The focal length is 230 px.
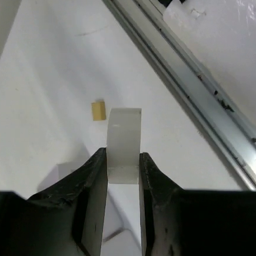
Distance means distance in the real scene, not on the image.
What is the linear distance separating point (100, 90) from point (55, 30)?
0.580 ft

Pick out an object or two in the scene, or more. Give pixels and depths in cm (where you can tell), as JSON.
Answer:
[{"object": "tan eraser", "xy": [99, 111], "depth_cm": 39.4}, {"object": "metal rail", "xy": [210, 93], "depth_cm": 28.5}, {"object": "clear tape ring", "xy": [123, 141]}]

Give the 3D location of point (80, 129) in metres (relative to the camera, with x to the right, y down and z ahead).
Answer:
(-0.092, 0.004, 0.449)

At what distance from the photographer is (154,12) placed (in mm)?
322

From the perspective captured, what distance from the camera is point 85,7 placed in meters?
0.41

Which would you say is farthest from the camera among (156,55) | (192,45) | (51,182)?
(51,182)

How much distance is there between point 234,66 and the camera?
0.837 feet

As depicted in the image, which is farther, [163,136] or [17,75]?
[17,75]

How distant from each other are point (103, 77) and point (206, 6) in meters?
0.19

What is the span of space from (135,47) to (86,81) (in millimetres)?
120

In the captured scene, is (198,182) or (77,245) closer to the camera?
(77,245)

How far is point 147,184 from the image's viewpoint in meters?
0.09

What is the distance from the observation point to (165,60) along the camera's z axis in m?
0.32

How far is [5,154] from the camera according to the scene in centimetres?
68.2

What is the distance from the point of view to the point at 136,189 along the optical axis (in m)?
0.37

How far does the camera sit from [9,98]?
627mm

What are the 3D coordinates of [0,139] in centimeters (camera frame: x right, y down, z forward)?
(-38.1, 3.4, 69.6)

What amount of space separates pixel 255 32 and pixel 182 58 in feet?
0.30
